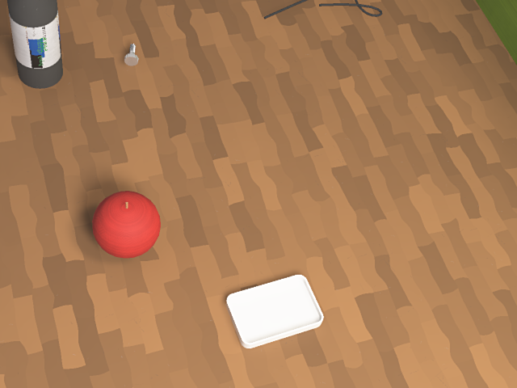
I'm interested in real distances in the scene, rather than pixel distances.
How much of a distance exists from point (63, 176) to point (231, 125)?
0.24m

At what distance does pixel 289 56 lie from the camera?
1.24 metres

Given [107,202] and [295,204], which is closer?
[107,202]

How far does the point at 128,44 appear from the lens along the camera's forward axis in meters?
1.21

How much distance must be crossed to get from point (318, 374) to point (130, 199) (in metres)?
0.29

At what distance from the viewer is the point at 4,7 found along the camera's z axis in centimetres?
121.8

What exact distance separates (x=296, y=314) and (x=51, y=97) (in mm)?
444

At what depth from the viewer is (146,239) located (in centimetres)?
97.6

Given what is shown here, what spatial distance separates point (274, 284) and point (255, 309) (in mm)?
40

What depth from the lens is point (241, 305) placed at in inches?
39.34

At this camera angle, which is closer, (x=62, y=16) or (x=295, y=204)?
(x=295, y=204)

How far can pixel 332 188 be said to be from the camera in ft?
3.66

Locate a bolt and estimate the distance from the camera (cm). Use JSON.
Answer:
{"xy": [131, 56], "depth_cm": 117.3}

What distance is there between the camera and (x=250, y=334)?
98.0 cm

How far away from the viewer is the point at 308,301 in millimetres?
1014

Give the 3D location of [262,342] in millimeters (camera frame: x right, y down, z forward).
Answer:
(4, 170, 971)

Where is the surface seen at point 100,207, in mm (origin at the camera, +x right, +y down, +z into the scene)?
(-183, 15, 980)
